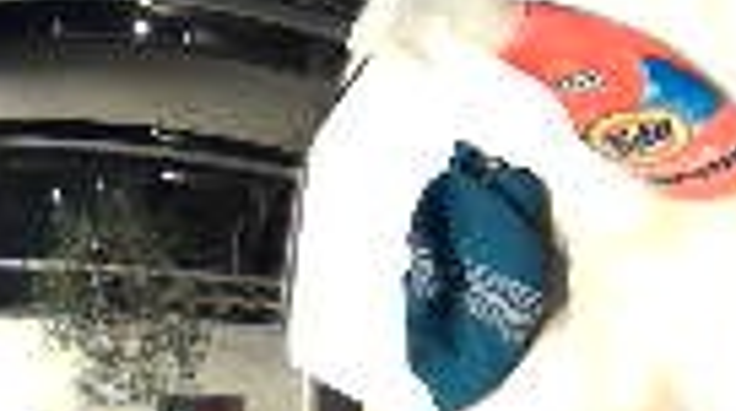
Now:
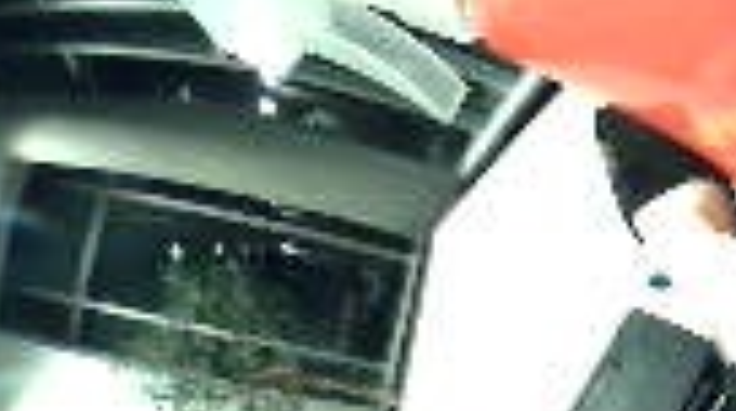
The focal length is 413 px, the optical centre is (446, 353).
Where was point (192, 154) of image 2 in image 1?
[68, 90]
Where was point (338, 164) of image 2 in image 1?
[214, 82]
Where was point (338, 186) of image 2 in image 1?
[216, 105]
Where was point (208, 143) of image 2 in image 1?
[83, 76]
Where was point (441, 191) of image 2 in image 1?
[316, 101]
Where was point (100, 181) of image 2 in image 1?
out of view
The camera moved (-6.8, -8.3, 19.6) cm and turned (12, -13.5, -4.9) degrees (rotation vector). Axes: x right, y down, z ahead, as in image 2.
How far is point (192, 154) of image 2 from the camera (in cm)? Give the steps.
Match in image 1: (68, 90)
Lens distortion: too large to triangulate
Depth ~ 235.6 cm
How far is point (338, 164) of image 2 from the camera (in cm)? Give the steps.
Match in image 1: (214, 82)
Lens distortion: too large to triangulate
Depth ~ 263.4 cm
